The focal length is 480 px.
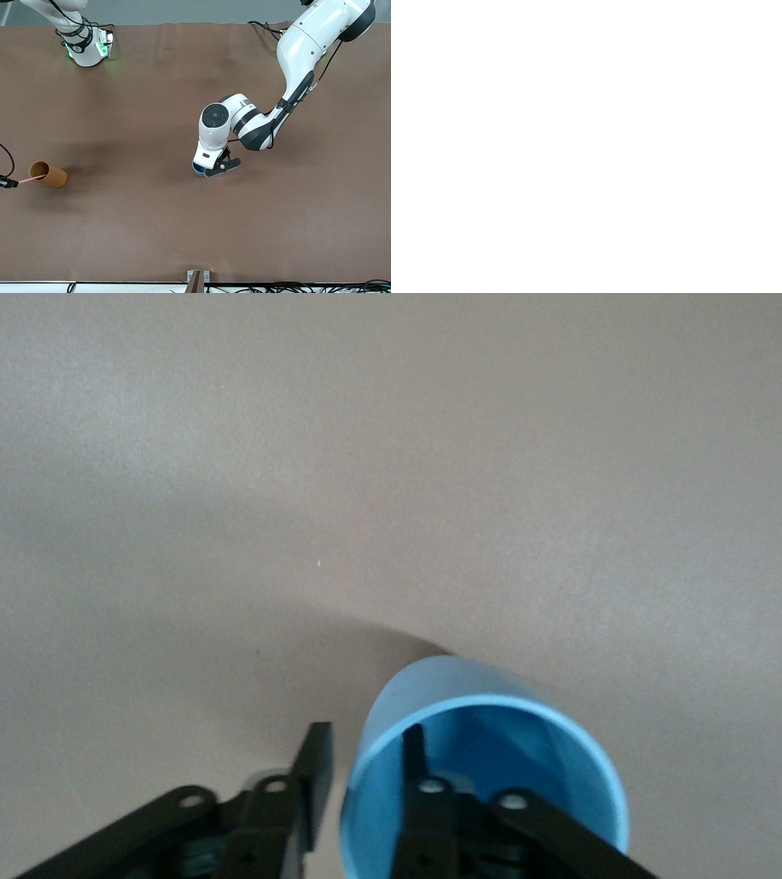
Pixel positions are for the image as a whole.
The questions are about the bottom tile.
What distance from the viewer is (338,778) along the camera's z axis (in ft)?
0.74

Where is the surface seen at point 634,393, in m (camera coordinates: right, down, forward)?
(0.108, -0.089, 0.212)

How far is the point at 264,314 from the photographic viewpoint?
8.21 inches

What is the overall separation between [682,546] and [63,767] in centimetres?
30.9

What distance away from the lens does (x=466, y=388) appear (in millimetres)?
212

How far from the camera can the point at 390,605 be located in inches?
8.62

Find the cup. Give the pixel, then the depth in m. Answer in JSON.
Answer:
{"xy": [489, 733], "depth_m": 0.210}

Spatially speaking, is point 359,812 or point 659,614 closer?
point 359,812

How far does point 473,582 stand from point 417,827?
5.23 inches

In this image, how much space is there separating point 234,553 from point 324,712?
8.5 centimetres

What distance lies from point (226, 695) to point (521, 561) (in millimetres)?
150

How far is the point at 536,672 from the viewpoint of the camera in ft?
0.73

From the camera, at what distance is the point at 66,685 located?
0.723ft

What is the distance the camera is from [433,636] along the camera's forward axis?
0.722 ft

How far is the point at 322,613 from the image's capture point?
0.718 feet

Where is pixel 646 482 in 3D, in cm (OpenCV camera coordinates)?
(11.5, -5.0, 21.6)
